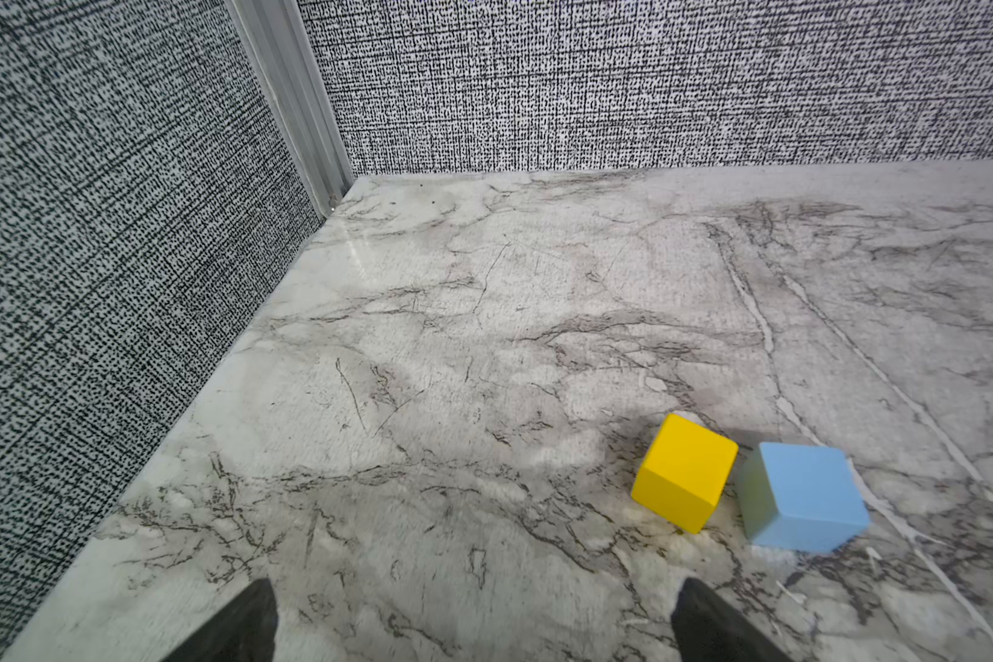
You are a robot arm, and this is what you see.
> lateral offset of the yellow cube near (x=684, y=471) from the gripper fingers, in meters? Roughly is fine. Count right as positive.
0.09
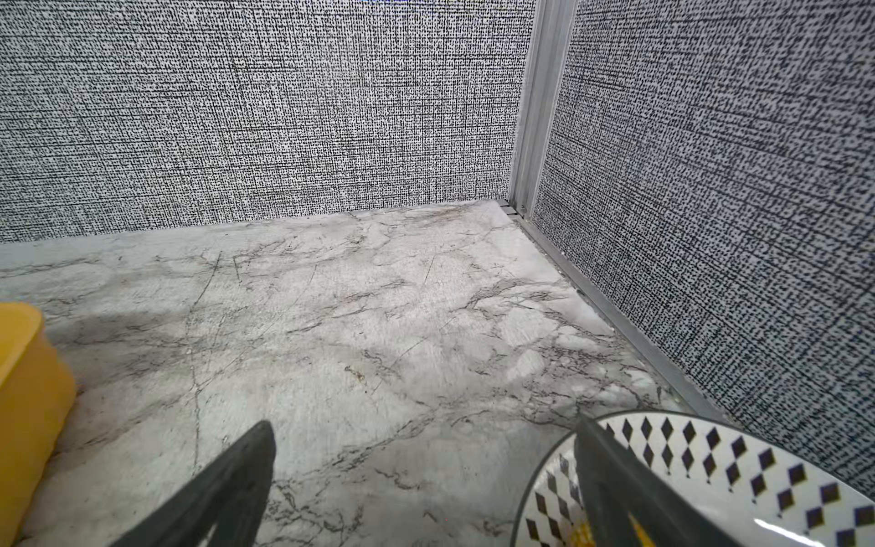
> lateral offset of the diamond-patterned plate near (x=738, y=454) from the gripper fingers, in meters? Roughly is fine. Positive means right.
0.17
